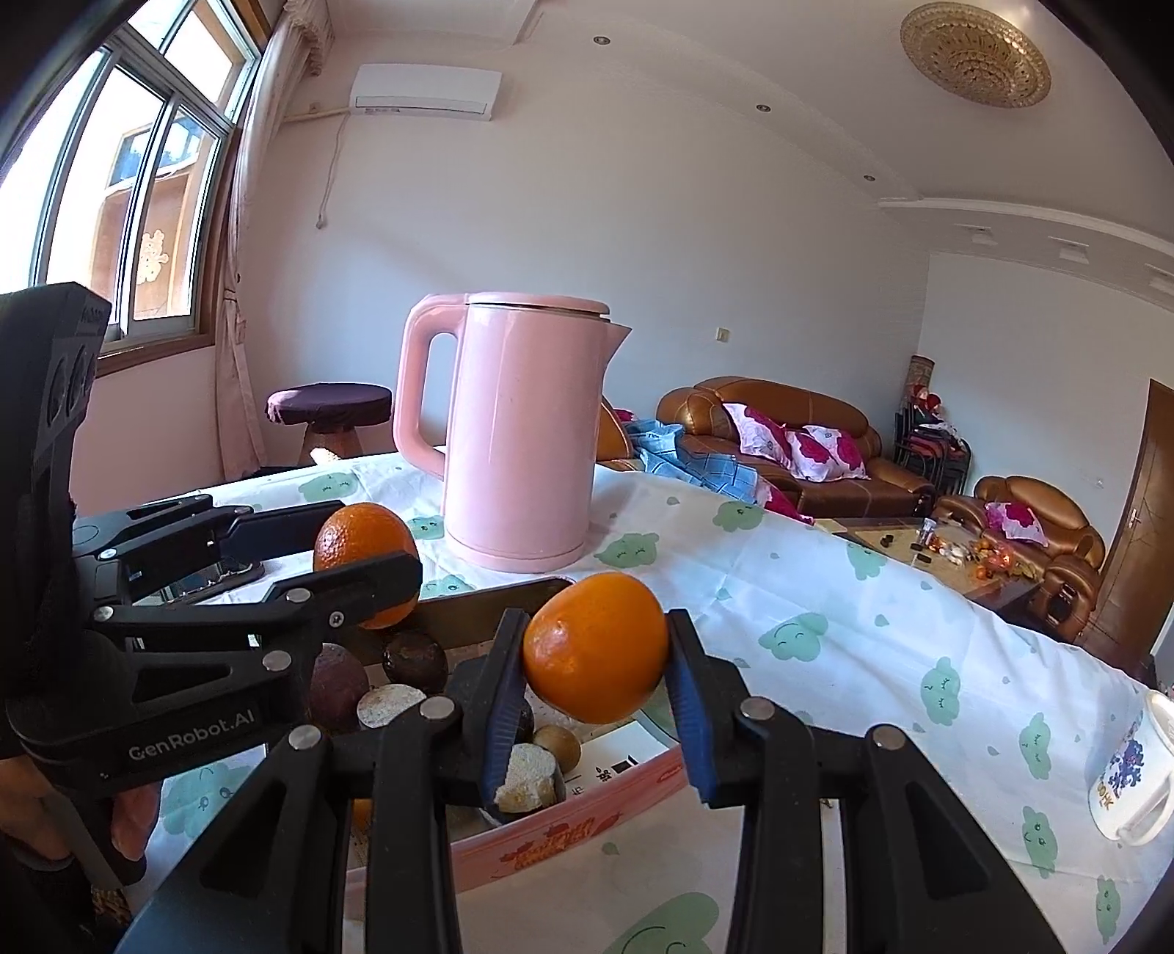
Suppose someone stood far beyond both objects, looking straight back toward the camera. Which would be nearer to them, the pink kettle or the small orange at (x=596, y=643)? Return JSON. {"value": "the pink kettle"}
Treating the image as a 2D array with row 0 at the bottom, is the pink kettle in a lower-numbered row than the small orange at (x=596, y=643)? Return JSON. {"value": "no"}
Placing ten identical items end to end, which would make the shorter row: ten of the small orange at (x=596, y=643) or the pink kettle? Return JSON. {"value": "the small orange"}
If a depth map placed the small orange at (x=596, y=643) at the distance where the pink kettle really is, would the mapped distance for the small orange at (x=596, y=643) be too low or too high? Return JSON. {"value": "too high"}
